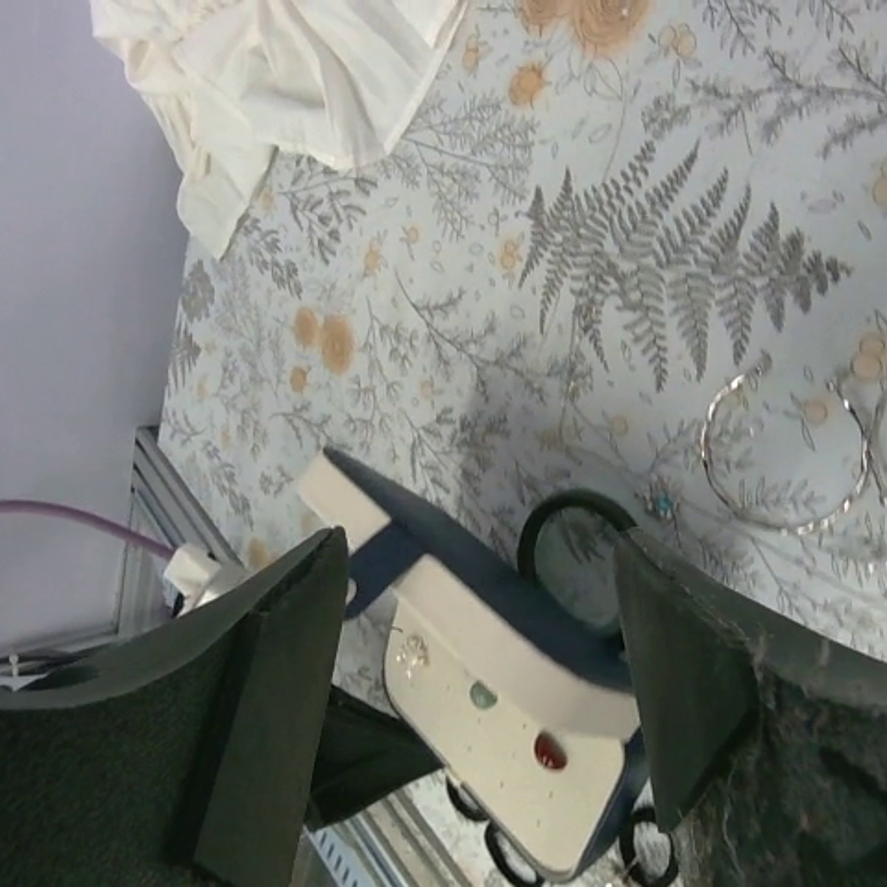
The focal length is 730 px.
How far do I shift left or right to line up with the red bead seen at x=549, y=756?
Answer:
right: 3cm
